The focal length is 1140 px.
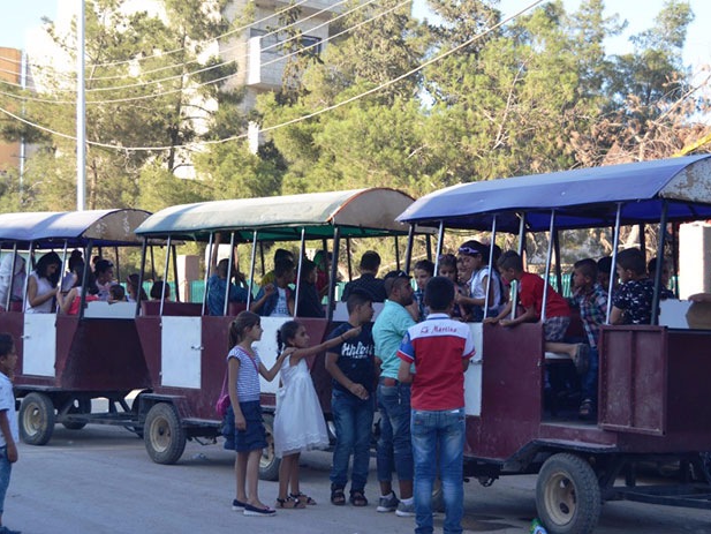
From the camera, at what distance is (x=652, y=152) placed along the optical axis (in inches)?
913

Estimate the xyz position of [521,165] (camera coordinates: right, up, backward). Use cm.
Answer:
(373, 228, -2570)

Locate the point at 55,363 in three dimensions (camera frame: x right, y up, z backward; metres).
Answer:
(-3.56, -1.15, -13.63)

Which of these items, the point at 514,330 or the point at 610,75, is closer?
the point at 514,330

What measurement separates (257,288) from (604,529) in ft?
17.2

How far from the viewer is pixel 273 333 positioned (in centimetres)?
1114

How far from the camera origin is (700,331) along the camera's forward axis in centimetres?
799

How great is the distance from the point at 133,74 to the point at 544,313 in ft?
90.3

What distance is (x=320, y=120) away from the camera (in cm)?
2934

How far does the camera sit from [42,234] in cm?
1397

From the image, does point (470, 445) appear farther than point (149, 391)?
No

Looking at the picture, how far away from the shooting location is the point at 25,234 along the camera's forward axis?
1426 centimetres

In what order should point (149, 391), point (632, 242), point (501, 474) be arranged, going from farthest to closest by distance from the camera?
point (149, 391) → point (632, 242) → point (501, 474)

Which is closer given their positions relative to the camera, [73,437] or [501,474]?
[501,474]

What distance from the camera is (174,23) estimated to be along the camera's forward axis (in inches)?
1330

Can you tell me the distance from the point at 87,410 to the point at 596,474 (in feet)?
25.5

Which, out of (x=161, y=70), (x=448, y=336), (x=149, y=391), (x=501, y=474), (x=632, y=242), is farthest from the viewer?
(x=161, y=70)

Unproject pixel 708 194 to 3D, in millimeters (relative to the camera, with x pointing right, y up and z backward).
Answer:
(2538, 523, -8218)

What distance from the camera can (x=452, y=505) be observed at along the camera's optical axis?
7.57 m

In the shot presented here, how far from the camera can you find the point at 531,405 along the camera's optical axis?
8.68 metres

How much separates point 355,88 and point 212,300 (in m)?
17.4

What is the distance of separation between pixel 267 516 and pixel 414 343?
233cm

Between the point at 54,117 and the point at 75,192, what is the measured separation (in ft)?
7.21
